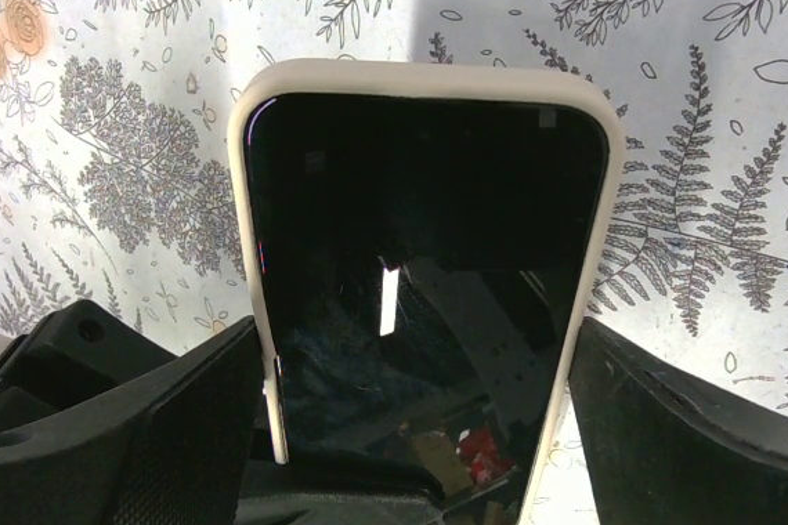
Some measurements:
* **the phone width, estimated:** 7.3 cm
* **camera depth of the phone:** 11.3 cm
